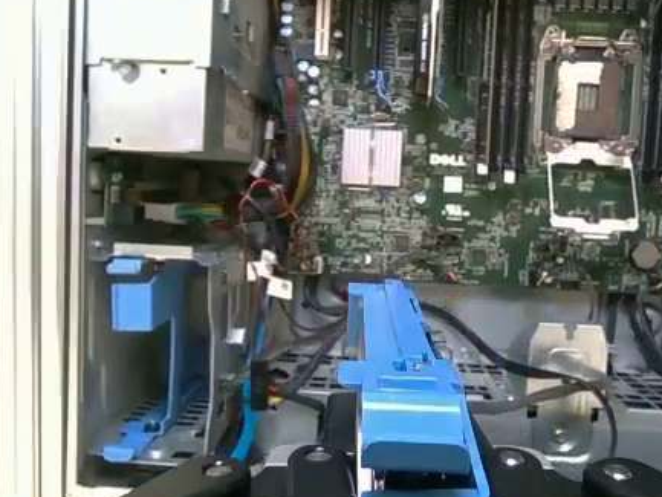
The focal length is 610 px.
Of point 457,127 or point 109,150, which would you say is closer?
point 109,150

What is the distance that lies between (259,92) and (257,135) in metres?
0.03

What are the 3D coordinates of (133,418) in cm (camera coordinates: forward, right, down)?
(38.5, -12.4, 10.7)

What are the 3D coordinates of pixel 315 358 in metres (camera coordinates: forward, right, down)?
(0.456, -0.011, 0.082)

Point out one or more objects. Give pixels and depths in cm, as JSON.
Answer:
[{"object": "motherboard", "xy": [470, 86], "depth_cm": 44.6}]

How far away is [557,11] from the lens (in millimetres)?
436

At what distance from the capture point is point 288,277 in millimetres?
471

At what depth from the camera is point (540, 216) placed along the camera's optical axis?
17.78 inches

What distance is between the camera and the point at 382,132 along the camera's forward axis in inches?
17.66

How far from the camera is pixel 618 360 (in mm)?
478

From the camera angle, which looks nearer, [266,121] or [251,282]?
[251,282]

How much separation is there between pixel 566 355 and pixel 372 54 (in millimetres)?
254

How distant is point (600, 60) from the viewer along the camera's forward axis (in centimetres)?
43.8

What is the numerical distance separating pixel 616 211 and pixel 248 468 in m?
0.41

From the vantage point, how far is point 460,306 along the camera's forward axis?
0.47 metres

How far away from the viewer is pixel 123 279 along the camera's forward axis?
0.33 meters

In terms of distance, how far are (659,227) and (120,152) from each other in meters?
0.39

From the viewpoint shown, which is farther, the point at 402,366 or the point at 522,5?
the point at 522,5
